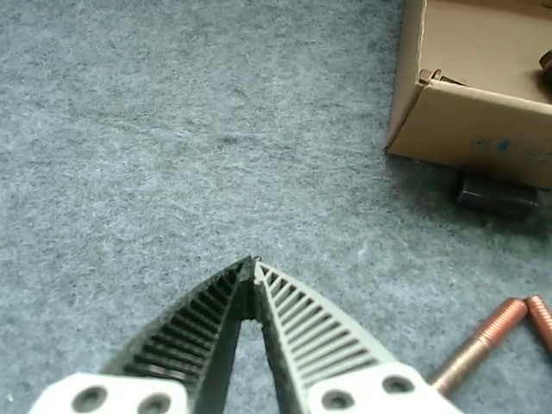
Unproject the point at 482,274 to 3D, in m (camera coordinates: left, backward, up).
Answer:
(-0.095, -0.180, -0.031)

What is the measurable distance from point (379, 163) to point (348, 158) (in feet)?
0.054

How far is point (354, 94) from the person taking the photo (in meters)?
0.225

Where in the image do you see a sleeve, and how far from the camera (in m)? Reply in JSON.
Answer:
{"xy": [496, 194], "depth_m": 0.181}

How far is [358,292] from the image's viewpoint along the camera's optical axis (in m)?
0.175

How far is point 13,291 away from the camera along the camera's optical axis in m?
0.172

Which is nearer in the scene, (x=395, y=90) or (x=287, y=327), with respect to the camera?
(x=287, y=327)

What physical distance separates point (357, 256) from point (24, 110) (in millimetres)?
195

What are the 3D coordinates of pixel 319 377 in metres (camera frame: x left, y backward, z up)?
(-0.009, -0.079, -0.034)

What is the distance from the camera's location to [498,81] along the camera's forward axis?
228mm

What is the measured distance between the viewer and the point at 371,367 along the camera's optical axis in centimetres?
7.9

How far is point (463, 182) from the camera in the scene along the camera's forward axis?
0.186m

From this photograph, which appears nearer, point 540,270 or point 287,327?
point 287,327

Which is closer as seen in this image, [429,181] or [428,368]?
[428,368]

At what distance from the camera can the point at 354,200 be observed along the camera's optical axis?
19.5cm

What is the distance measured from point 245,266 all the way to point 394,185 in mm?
108

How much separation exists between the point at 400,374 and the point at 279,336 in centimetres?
2.8

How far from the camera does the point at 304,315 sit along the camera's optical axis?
0.320 feet
